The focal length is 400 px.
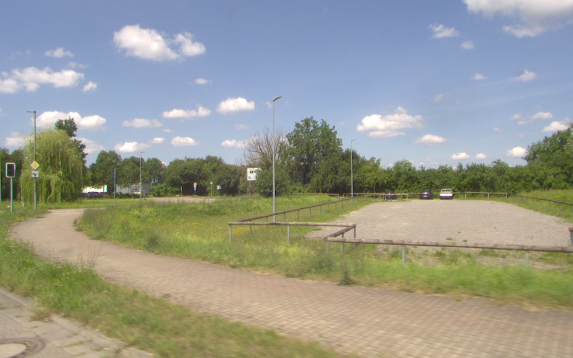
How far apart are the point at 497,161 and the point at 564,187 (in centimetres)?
933

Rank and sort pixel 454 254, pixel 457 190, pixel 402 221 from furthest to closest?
pixel 457 190
pixel 402 221
pixel 454 254

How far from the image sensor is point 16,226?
16411 mm

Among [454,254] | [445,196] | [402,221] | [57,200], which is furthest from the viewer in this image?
[445,196]

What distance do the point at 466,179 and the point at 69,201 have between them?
58519 mm

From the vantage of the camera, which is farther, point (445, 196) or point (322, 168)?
point (322, 168)

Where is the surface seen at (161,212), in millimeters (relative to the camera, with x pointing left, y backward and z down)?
(9543, -29883, 2430)

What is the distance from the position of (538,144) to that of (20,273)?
76.9 meters

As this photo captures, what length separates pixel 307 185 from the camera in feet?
257

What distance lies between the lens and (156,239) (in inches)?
442

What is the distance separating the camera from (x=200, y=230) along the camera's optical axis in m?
22.7

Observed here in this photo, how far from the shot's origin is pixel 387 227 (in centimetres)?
2425

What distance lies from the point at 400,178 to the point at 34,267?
217 ft

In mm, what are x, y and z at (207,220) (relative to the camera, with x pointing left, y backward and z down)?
(5875, -29326, 2980)

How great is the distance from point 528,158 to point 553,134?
5004mm

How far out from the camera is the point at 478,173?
6430 centimetres

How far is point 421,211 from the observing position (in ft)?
123

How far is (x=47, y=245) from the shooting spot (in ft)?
37.2

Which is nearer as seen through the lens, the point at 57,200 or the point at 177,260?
the point at 177,260

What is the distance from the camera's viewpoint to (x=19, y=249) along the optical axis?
8.68 meters

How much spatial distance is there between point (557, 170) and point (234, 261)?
67637 millimetres

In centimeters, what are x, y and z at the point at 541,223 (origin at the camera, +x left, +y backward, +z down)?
(-1563, -2521, 265)

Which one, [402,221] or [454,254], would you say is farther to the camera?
[402,221]
